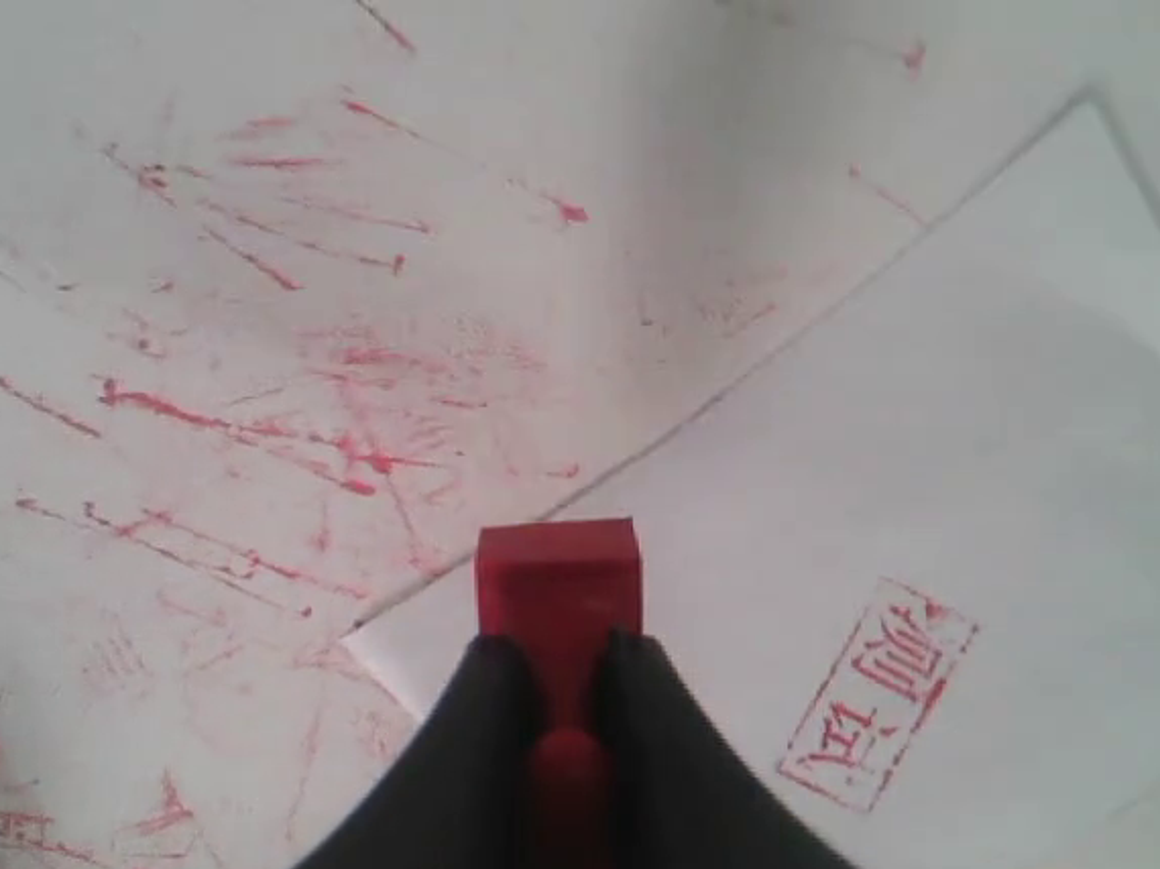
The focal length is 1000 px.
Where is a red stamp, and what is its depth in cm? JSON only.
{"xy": [884, 686], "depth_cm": 18.0}
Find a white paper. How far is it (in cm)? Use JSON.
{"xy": [979, 438], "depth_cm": 17.4}
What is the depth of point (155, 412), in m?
0.165
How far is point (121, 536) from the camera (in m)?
0.169
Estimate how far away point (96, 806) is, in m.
0.176
